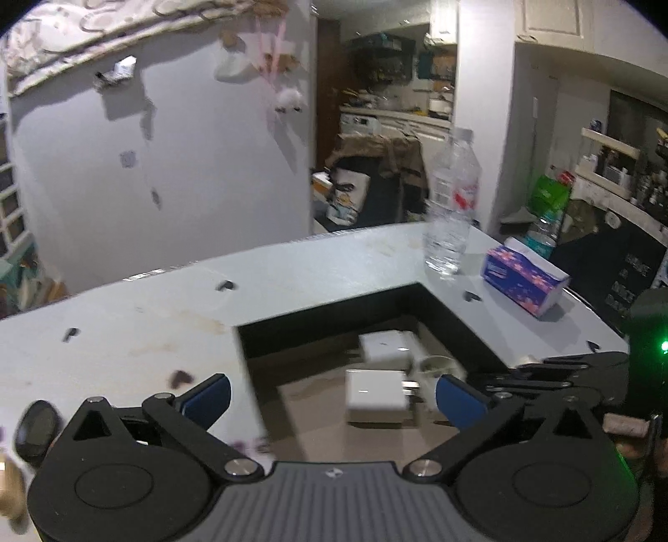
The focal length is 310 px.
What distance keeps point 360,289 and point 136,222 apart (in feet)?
3.020

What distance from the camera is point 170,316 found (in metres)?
0.366

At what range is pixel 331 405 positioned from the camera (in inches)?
10.66

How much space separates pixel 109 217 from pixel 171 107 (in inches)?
16.98

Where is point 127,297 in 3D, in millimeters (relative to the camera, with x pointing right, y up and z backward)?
(-308, 10, -395)

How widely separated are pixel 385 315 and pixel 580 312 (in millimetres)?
346

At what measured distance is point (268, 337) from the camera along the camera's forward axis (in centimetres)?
27.7

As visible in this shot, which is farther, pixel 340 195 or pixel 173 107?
pixel 340 195

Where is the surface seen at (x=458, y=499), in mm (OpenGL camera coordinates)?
(24, -38, -48)

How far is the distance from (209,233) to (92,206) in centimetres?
46.7

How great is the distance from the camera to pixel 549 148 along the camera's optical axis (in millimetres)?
1412

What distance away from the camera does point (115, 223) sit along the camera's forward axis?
2.869 feet

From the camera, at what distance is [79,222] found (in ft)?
2.617

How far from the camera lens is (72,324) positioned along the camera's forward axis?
34.0 centimetres

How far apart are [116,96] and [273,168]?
0.641 meters

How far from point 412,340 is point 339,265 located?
195 millimetres

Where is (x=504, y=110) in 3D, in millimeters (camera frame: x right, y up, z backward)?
(890, 1004, -1199)

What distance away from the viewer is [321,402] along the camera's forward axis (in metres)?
0.274

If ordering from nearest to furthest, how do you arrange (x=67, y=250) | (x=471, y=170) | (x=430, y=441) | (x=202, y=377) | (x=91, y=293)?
(x=430, y=441)
(x=202, y=377)
(x=471, y=170)
(x=91, y=293)
(x=67, y=250)

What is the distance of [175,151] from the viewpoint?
84.4cm

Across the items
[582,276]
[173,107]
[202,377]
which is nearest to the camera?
[202,377]

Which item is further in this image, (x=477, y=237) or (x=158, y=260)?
(x=158, y=260)

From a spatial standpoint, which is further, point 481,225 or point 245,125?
point 481,225
